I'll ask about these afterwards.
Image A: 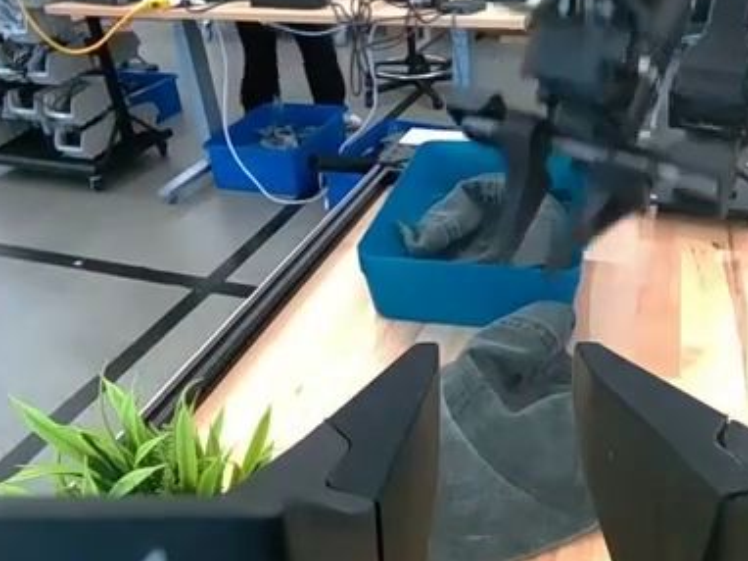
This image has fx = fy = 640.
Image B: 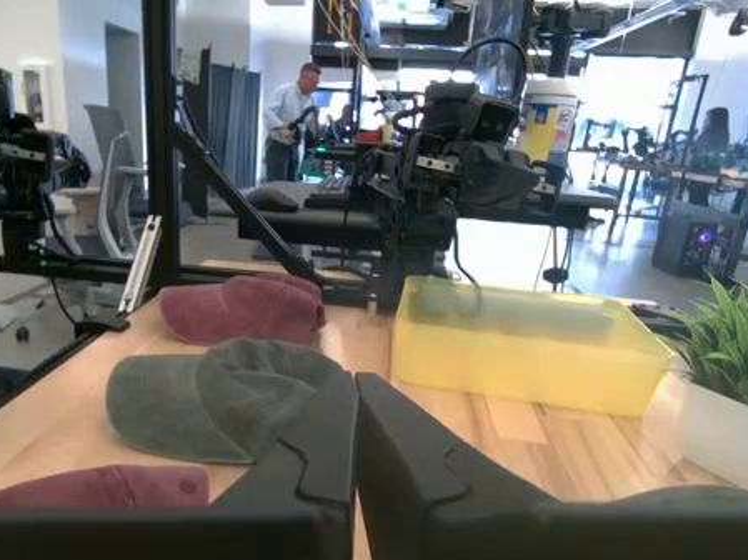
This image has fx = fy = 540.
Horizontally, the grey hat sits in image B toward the left.
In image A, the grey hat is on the right.
